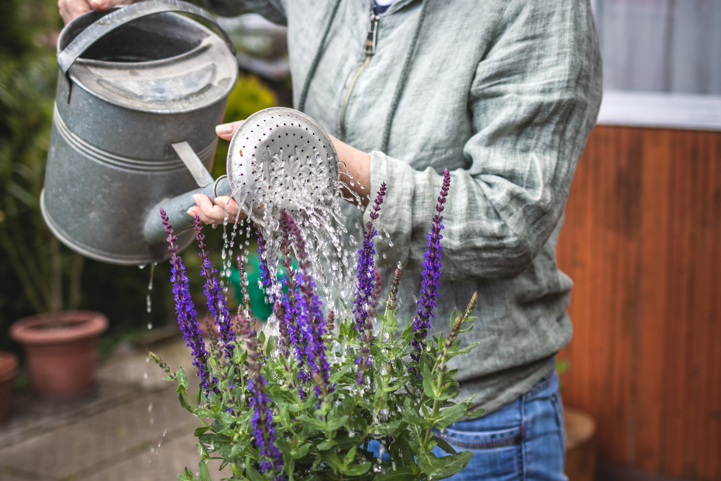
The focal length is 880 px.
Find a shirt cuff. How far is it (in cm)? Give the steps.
Position in the image: (392, 208)
Edge pixels: (386, 155), (394, 267)
Size in pixels = √((394 − 386)² + (267 − 155)²) = 112 px
Physical size ≈ 11.5 cm
Distance = focal length × physical size / size in pixels = 880 × 11.5 / 112 = 90.4 cm
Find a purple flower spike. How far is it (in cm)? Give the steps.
Position in the image: (309, 312)
Edge pixels: (286, 212), (323, 399)
Size in pixels = √((323 − 286)² + (399 − 212)²) = 191 px
Physical size ≈ 15.3 cm
Distance = focal length × physical size / size in pixels = 880 × 15.3 / 191 = 70.5 cm
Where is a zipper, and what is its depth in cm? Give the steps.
Position in the image: (369, 53)
Edge pixels: (340, 138), (378, 16)
Size in pixels = √((378 − 340)² + (138 − 16)²) = 128 px
Physical size ≈ 14.9 cm
Distance = focal length × physical size / size in pixels = 880 × 14.9 / 128 = 102.4 cm
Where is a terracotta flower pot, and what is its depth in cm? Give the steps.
Position in the image: (61, 351)
Edge pixels: (60, 312), (63, 398)
Size in pixels = √((63 − 60)² + (398 − 312)²) = 86 px
Physical size ≈ 23.6 cm
Distance = focal length × physical size / size in pixels = 880 × 23.6 / 86 = 241.5 cm
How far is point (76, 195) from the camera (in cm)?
99.5
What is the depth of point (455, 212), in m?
0.912
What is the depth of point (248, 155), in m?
0.797
